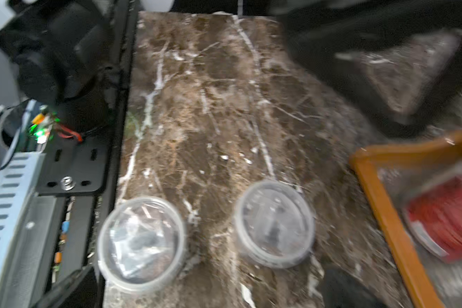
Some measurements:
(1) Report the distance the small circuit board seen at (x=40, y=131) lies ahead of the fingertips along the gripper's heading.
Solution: ~20.5 centimetres
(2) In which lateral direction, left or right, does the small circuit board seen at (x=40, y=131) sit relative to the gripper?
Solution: Left
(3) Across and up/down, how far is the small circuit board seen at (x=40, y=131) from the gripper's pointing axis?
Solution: Left: 21.0 centimetres, then down: 3.1 centimetres
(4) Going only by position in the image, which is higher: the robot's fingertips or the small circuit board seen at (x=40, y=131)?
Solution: The small circuit board seen at (x=40, y=131)
